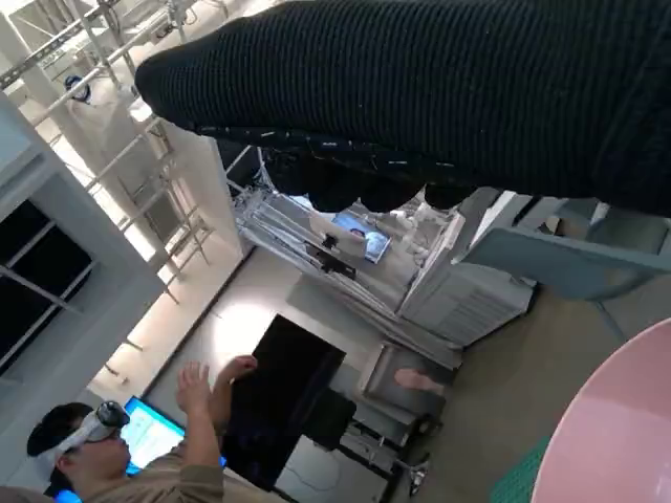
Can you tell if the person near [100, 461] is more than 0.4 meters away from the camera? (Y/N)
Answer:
Y.
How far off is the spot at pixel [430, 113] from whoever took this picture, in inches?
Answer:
Roughly 2.9 inches from the viewpoint.
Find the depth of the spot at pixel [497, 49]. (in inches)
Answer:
About 2.6 inches.
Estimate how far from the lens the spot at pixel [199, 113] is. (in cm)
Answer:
About 8.9 centimeters.
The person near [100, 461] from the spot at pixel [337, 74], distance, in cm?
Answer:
About 115.7 centimeters, straight-line.
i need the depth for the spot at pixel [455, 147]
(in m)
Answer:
It's 0.075 meters away.
